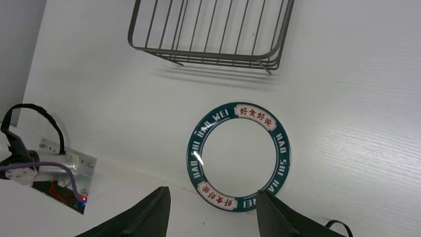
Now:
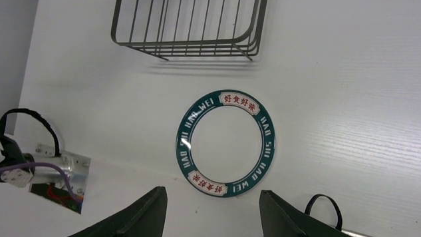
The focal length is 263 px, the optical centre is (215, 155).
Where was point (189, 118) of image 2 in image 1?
[202, 128]
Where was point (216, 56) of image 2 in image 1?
[234, 66]
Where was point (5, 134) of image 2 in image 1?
[10, 128]
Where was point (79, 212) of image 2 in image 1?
[81, 212]
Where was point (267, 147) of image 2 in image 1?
[281, 165]
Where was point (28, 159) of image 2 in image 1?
[33, 156]
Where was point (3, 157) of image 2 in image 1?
[10, 153]
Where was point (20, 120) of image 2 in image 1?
[24, 113]
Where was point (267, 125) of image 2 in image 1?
[282, 142]
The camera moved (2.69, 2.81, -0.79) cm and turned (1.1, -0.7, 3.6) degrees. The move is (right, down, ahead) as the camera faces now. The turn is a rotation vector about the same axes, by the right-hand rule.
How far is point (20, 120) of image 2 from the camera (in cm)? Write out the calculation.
Same point in image 1: (24, 113)
Lens distortion: small
With the camera's turn undone = (24, 113) rotated by (-1.1, 0.7, -3.6) degrees = (27, 130)
Shift in y = 130 - 120 = 10 px
Pixels from centre = 130 - 155 = -25 px
Depth = (focal length * move down - pixels from centre * move ahead) / shift = (263 * 2.81 - (-25) * (-0.79)) / 10 = (739.03 - 19.75) / 10 = 719.28 / 10 = 71.9 cm
